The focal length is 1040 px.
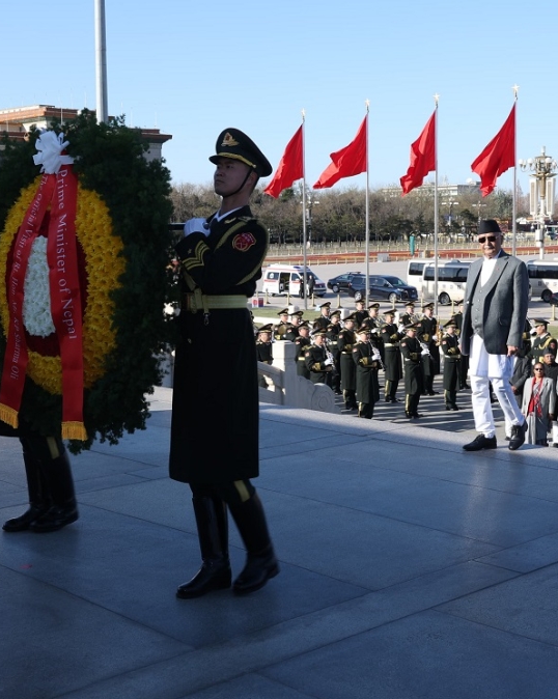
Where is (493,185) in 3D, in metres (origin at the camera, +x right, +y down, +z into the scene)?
(5.74, -4.41, 27.92)

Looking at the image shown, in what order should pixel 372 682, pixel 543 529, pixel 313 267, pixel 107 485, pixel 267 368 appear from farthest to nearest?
pixel 313 267 → pixel 267 368 → pixel 107 485 → pixel 543 529 → pixel 372 682

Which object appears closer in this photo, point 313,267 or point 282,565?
point 282,565

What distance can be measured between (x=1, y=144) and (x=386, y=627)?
2.72 m

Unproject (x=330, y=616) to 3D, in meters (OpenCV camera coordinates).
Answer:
(0.20, 1.02, 3.97)

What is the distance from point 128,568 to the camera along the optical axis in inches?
179

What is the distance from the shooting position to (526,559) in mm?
4671

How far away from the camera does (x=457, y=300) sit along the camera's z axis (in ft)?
136

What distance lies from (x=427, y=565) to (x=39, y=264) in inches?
83.2

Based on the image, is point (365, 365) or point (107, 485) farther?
point (365, 365)

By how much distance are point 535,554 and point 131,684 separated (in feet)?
7.14

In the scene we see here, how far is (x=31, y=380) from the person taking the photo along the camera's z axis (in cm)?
457

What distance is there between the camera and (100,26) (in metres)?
12.3

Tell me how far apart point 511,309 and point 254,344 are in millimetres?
2839

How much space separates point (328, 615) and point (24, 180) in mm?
2244

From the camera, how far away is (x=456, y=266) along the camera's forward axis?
141 feet

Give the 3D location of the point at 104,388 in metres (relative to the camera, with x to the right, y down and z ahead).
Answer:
(-0.71, 0.16, 4.20)

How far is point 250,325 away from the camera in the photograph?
14.0ft

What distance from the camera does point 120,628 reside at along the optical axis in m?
3.83

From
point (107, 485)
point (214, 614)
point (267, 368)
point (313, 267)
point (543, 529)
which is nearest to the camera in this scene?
point (214, 614)

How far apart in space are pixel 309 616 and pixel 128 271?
59.1 inches

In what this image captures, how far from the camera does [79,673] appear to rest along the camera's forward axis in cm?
344

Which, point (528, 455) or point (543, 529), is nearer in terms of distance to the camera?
point (543, 529)
